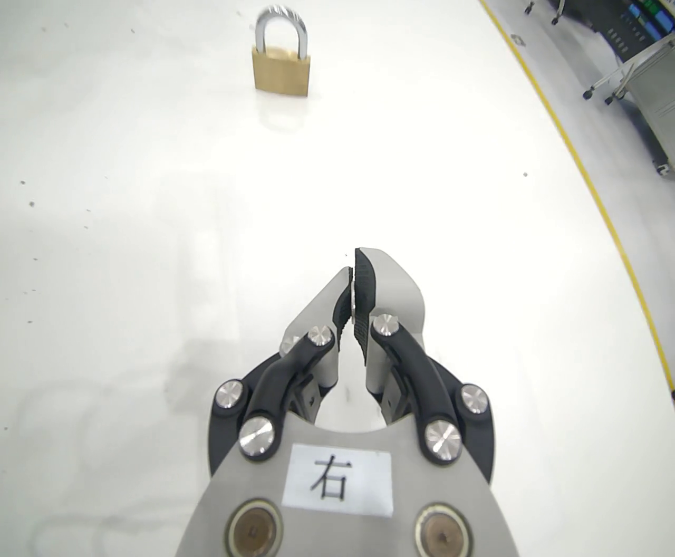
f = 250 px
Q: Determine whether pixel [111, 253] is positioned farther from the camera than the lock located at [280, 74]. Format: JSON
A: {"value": false}
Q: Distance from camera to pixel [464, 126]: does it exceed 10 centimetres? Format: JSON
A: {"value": true}
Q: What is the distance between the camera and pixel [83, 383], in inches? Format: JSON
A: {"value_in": 5.1}
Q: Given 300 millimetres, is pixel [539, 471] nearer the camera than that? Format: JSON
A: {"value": true}
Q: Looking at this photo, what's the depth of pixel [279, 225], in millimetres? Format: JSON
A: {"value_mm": 178}
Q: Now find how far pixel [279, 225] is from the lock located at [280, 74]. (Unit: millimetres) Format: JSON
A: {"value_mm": 129}
